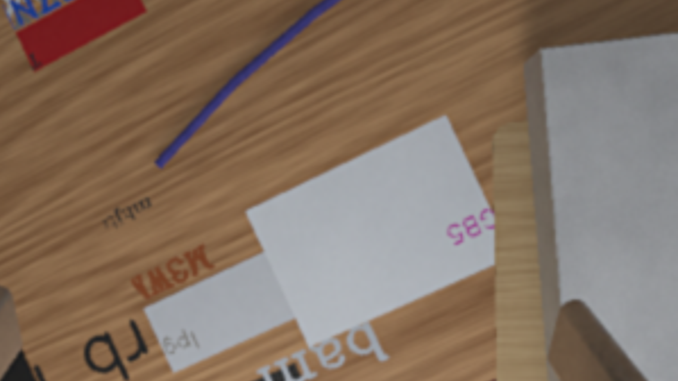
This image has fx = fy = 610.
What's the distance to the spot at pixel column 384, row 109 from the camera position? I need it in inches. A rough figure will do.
13
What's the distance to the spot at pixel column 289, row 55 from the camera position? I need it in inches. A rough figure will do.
13
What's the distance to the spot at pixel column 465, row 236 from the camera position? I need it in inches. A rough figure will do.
12
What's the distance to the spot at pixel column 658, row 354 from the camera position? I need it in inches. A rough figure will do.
11
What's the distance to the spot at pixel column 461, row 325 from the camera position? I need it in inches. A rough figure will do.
12
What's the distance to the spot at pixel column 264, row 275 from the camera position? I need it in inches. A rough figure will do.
12
